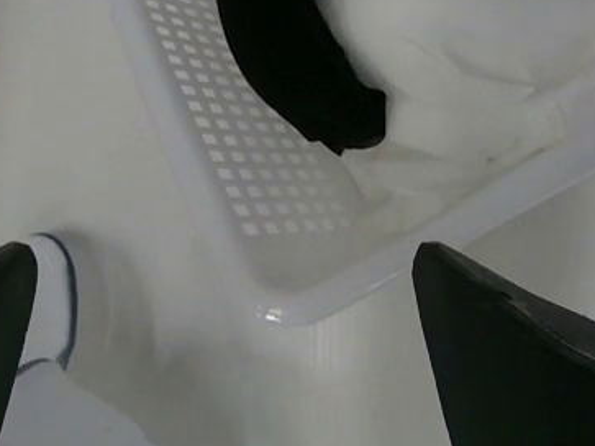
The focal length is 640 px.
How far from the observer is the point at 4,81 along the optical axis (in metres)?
0.556

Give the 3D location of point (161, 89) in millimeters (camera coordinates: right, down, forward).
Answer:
(-68, -67, 313)

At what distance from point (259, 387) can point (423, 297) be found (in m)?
0.258

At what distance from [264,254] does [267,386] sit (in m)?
0.127

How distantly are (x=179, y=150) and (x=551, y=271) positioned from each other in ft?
0.606

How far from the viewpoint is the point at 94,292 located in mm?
469

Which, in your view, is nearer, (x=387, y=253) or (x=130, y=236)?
(x=387, y=253)

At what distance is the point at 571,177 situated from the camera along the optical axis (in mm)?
221

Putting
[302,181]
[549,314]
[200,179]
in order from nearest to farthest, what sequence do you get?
1. [549,314]
2. [200,179]
3. [302,181]

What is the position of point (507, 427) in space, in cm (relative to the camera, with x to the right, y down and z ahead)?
(3.3, 3.2, 10.8)

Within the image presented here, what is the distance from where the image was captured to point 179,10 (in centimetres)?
35.6

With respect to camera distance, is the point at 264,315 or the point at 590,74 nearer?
the point at 590,74

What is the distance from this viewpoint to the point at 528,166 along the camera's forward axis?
0.748 feet

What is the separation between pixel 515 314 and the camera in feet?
0.345

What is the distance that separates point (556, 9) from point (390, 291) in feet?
0.534

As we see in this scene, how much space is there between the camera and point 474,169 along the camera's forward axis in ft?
0.932

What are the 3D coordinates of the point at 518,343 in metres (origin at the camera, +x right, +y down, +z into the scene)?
(0.033, 0.018, 0.102)

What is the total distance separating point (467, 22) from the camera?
0.881ft

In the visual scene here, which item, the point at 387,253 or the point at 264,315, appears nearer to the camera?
the point at 387,253

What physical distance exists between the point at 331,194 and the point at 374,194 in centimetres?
2.4

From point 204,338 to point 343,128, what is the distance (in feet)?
0.579

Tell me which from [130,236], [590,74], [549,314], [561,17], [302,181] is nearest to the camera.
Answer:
[549,314]

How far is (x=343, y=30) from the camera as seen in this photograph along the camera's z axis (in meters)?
0.293
